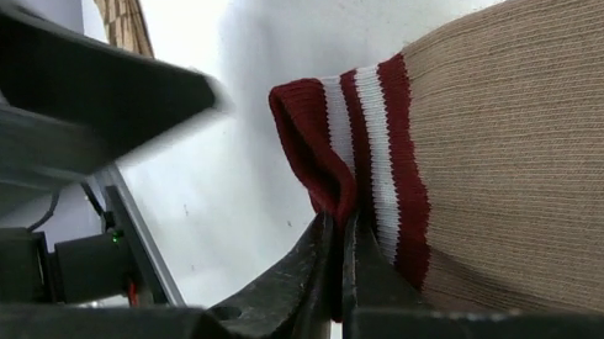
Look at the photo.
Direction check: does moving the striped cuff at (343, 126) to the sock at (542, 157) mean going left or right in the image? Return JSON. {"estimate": "right"}
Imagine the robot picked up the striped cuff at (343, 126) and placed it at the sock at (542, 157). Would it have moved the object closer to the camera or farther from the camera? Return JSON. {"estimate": "closer"}
